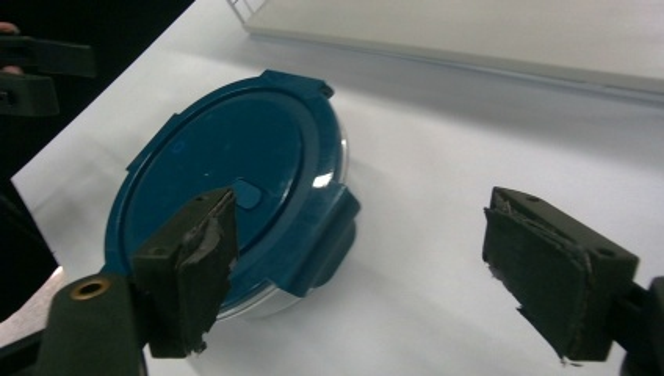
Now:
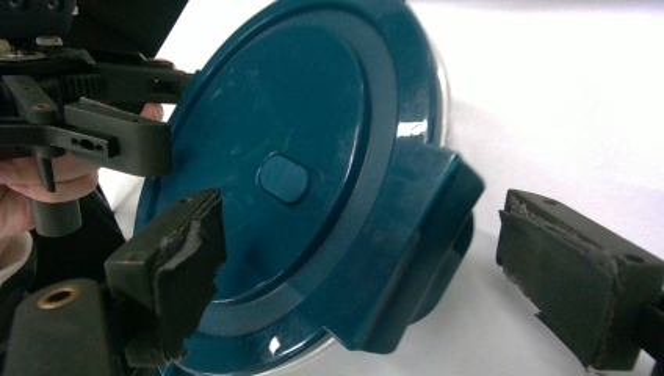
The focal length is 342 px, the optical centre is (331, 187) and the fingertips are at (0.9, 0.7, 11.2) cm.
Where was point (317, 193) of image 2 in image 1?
[266, 204]
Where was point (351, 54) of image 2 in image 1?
[293, 124]
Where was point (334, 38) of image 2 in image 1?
[283, 112]
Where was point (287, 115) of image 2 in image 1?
[247, 154]
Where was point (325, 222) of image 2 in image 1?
[268, 220]
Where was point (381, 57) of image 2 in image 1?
[310, 128]
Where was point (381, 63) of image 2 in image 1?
[309, 132]
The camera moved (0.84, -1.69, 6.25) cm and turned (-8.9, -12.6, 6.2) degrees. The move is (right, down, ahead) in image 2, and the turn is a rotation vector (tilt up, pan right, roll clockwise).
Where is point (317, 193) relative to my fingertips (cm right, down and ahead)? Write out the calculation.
In image 1: (266, 204)
Lens distortion: small
With the camera's turn undone = (266, 204) rotated by (8.9, 12.6, -6.2) degrees = (341, 154)
Disparity in y = 154 - 193 = -39 px
Pixels from centre = 154 - 187 = -33 px
Depth = (focal length * move down - pixels from centre * move ahead) / disparity = (342 * (-1.69) - (-33) * 6.25) / (-39) = (-577.98 - (-206.25)) / (-39) = -371.73 / (-39) = 9.5 cm
Right of the camera = (x - centre x) * depth / focal length = (317 - 331) * 9.5 / 342 = -0.4 cm
Down from the camera = (y - centre y) * depth / focal length = (193 - 187) * 9.5 / 342 = 0.2 cm
From the fingertips = (right, down, depth) - fingertips = (-0.4, 0.2, 9.5) - (0.9, 0.7, 11.2) = (-1.3, -0.5, -1.7) cm
If I closed now, would that point be between the fingertips? yes
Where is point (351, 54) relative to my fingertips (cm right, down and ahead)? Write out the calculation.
In image 1: (293, 124)
Lens distortion: small, but the parallax is too slight for a reliable depth
Estimated depth: about 10.6 cm
Right of the camera = (x - centre x) * depth / focal length = (351 - 331) * 10.6 / 342 = 0.6 cm
Down from the camera = (y - centre y) * depth / focal length = (54 - 187) * 10.6 / 342 = -4.1 cm
From the fingertips = (right, down, depth) - fingertips = (0.6, -4.1, 10.6) - (0.9, 0.7, 11.2) = (-0.3, -4.8, -0.6) cm
If I closed now, would that point be between the fingertips? no
